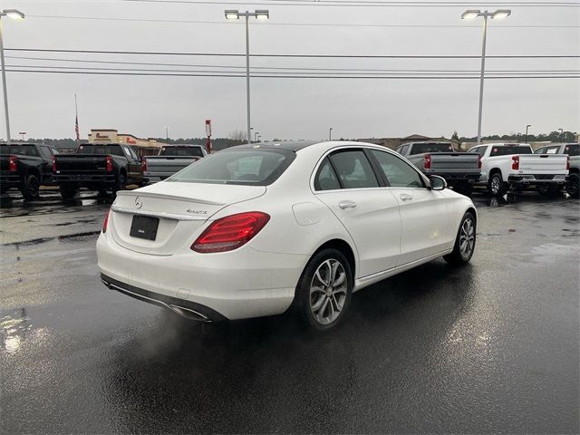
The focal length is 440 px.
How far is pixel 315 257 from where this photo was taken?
3.52 meters

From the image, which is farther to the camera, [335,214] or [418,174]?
[418,174]

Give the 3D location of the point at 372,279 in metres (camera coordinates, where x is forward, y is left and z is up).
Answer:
(4.21, -0.79, -0.60)

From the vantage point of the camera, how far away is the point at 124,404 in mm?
2703

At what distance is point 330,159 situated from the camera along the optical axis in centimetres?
411

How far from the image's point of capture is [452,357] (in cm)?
332

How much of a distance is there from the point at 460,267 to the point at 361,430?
13.1 ft

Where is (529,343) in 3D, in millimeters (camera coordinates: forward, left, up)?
(3576, -1953, -1023)

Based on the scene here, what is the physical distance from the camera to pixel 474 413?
103 inches

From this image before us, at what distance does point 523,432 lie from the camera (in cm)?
244

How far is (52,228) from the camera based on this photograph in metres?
8.99

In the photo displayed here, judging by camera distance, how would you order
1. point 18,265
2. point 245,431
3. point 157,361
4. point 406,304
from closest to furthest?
1. point 245,431
2. point 157,361
3. point 406,304
4. point 18,265

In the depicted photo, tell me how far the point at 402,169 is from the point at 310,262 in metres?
2.16

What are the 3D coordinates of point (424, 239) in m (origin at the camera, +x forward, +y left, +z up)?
(4.96, -1.52, -0.25)

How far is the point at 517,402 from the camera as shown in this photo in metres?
2.72

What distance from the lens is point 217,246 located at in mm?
3082

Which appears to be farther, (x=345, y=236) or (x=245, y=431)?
(x=345, y=236)

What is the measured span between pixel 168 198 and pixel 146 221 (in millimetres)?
269

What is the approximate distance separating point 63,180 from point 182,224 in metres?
12.9

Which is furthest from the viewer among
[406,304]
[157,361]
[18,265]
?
[18,265]

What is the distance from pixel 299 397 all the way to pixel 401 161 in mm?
3190

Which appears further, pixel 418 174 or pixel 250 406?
pixel 418 174

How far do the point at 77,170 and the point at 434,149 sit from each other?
44.5 ft
